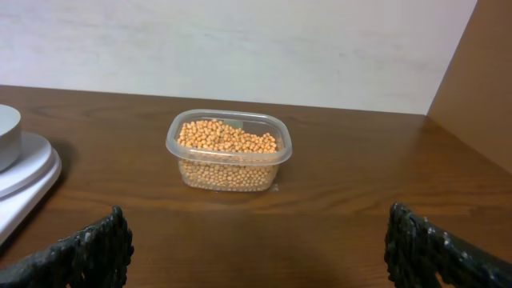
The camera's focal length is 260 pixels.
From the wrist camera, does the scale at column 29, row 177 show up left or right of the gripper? Confirmed: left.
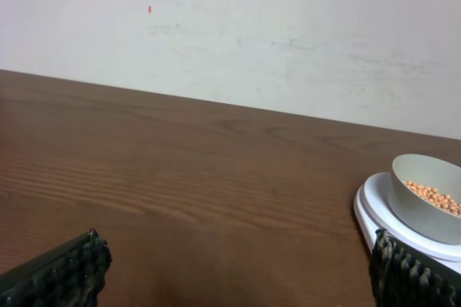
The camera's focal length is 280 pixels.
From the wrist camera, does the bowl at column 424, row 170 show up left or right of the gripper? Confirmed: right.
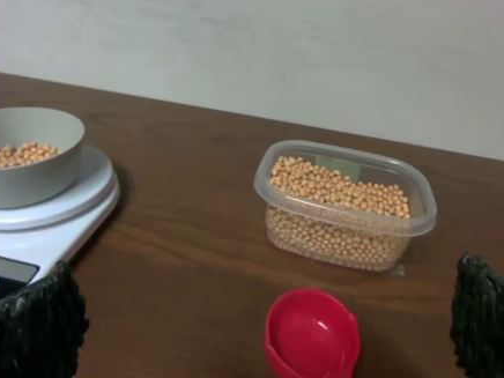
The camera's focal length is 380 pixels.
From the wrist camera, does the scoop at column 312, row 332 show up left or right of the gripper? Confirmed: right.
